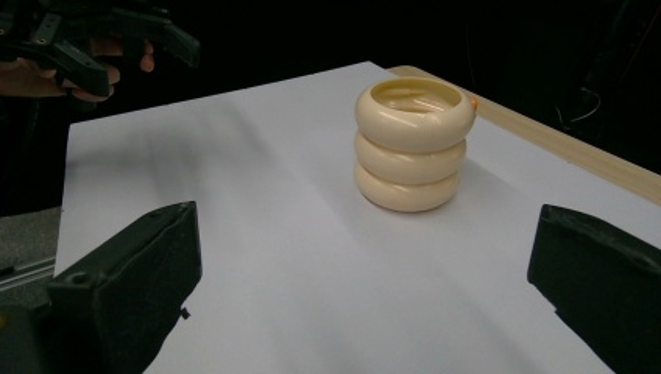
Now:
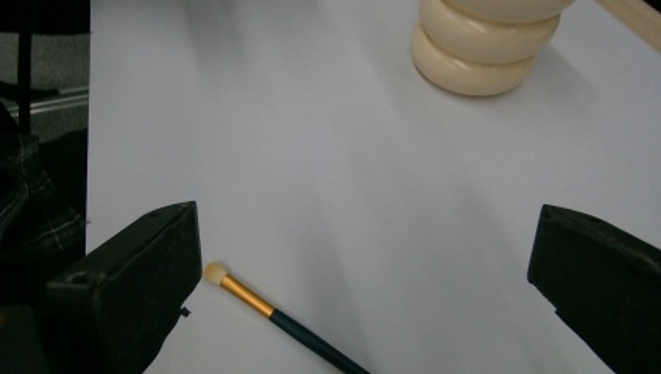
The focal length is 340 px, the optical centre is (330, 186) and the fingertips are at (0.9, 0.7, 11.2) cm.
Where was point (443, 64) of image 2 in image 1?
[385, 190]
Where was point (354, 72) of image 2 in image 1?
[311, 209]
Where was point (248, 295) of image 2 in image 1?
out of view
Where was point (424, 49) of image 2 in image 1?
[367, 180]
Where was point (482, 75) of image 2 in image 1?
[420, 193]
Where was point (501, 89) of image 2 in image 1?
[439, 202]
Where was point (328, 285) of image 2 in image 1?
out of view
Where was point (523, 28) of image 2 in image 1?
[440, 153]
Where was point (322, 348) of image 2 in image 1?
out of view
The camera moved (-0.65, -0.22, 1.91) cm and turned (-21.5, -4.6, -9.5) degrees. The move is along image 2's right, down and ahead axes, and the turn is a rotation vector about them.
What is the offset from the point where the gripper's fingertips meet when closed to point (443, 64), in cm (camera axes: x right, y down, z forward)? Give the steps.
In image 1: (385, 190)
Lens distortion: small
Corrected for the turn = (385, 190) rotated by (21.5, 4.6, 9.5) degrees = (428, 69)
Shift in x = 428 - 443 = -15 px
Pixels from centre = 428 - 330 = 98 px
Depth = (focal length * move right - pixels from centre * move ahead) / shift = (340 * (-0.65) - 98 * 1.91) / (-15) = (-221 - 187.18) / (-15) = -408.18 / (-15) = 27.2 cm
Right of the camera = (x - centre x) * depth / focal length = (443 - 330) * 27.2 / 340 = 9.0 cm
Down from the camera = (y - centre y) * depth / focal length = (64 - 186) * 27.2 / 340 = -9.8 cm
From the fingertips = (right, down, depth) - fingertips = (9.0, -9.8, 27.2) - (0.9, 0.7, 11.2) = (8.1, -10.5, 16.0) cm
Would closing now pinch that exact spot? no
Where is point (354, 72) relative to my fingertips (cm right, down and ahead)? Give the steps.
In image 1: (311, 209)
Lens distortion: small
Corrected for the turn = (311, 209) rotated by (21.5, 4.6, 9.5) degrees = (346, 77)
Shift in x = 346 - 354 = -8 px, too small to triangulate
Depth: about 29.3 cm
Right of the camera = (x - centre x) * depth / focal length = (354 - 330) * 29.3 / 340 = 2.1 cm
Down from the camera = (y - centre y) * depth / focal length = (72 - 186) * 29.3 / 340 = -9.8 cm
From the fingertips = (right, down, depth) - fingertips = (2.1, -9.8, 29.3) - (0.9, 0.7, 11.2) = (1.2, -10.5, 18.1) cm
Would closing now pinch that exact spot? no
